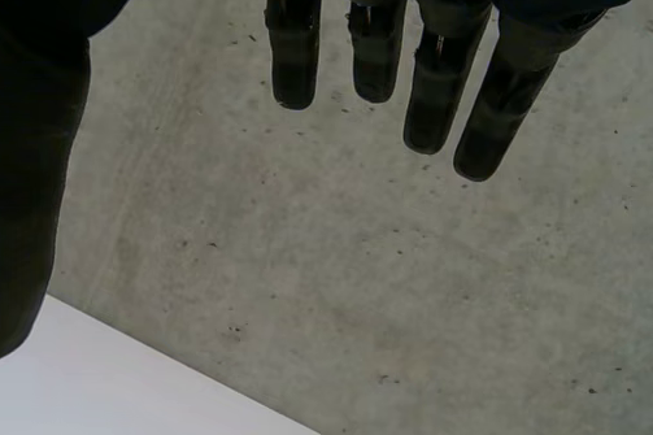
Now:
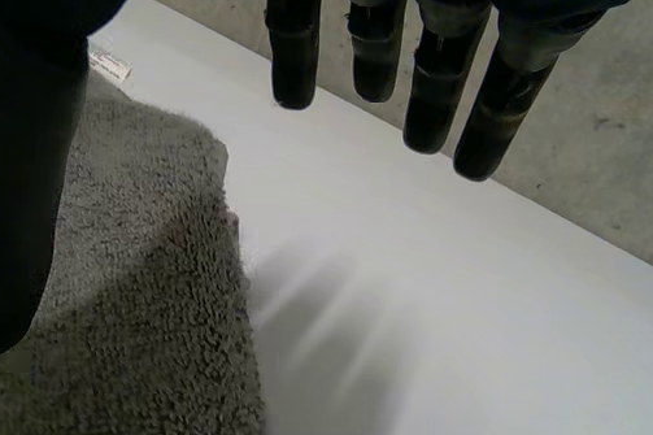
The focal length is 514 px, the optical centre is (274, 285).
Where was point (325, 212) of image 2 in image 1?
out of view
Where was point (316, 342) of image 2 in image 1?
out of view
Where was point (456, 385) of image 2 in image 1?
out of view
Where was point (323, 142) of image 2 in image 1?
[143, 425]
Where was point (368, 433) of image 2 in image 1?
out of view
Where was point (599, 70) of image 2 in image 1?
[374, 340]
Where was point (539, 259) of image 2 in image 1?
out of view
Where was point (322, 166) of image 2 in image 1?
out of view
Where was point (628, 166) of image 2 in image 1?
[409, 413]
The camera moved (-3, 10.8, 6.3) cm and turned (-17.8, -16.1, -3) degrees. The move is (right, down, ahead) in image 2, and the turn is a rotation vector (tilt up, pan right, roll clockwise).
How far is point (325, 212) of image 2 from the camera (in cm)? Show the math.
Match in image 1: out of view, so can't triangulate
Estimated depth ~ 38.3 cm
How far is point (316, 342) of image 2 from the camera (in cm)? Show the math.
Match in image 1: out of view, so can't triangulate
Estimated depth ~ 27.2 cm
